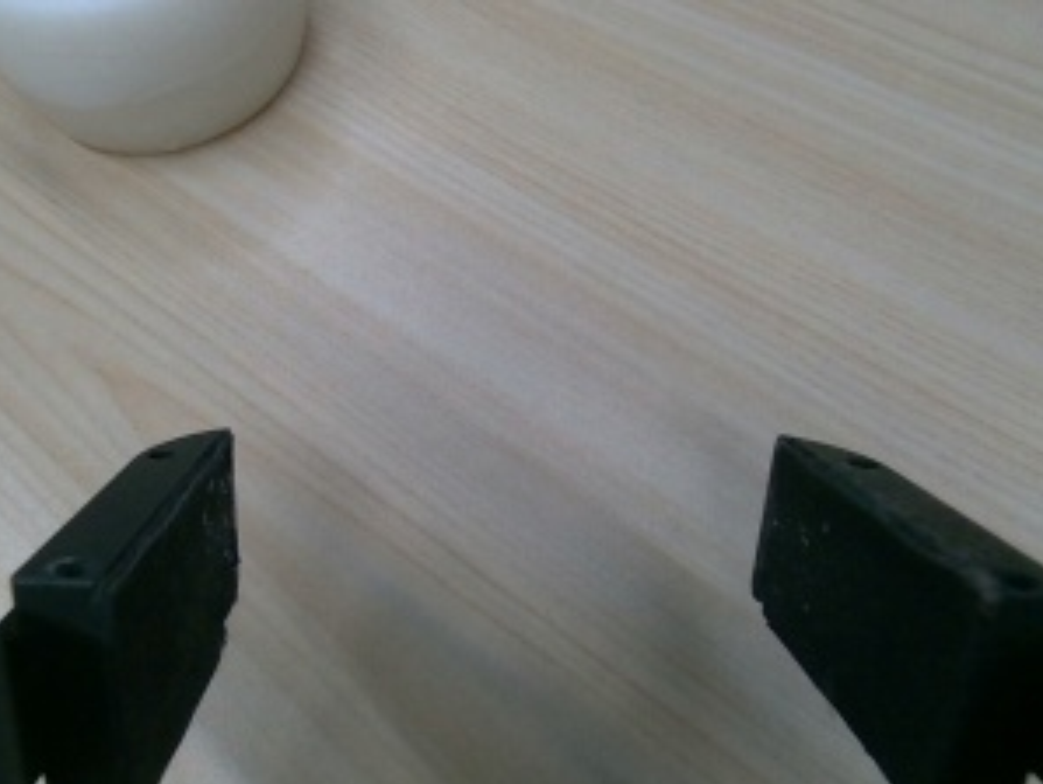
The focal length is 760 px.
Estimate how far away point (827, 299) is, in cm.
13.7
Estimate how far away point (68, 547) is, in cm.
6.8
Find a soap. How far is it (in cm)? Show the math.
Pixel: (141, 61)
Opposite edges: (8, 78), (288, 78)
Apparent span = 288 − 8 = 280 px
Physical span ≈ 5.3 cm
Depth = focal length × physical span / apparent span = 760 × 5.3 / 280 = 14.4 cm
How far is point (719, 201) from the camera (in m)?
0.147
